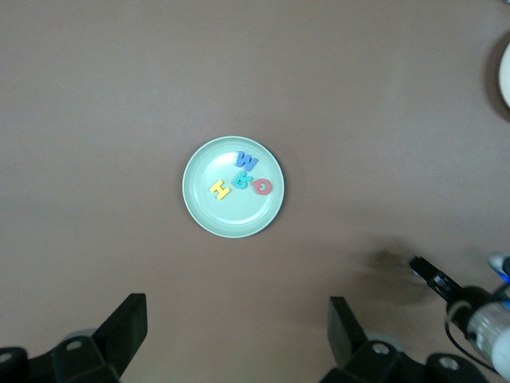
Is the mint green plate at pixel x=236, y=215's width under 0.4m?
Yes
